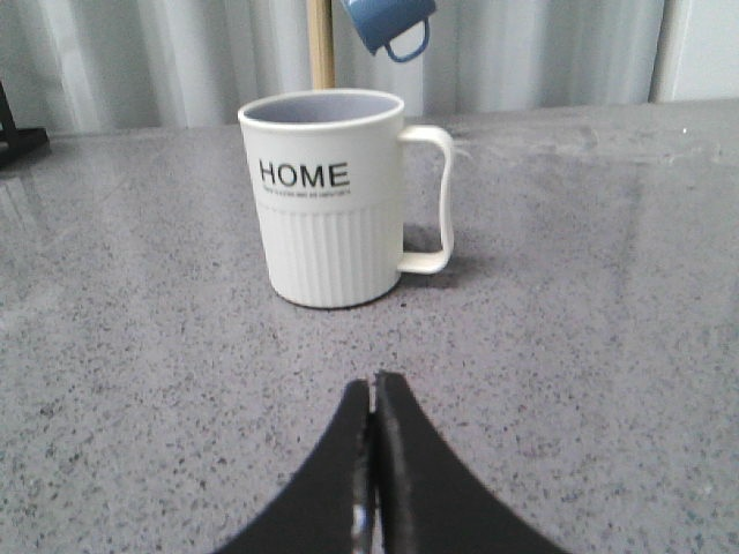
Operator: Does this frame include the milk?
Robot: no
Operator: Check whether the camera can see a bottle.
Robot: no
Operator: How far is the cup near (335, 196) from where the picture was taken? It may not be in the frame, in which case answer "none".
Robot: 25.5cm
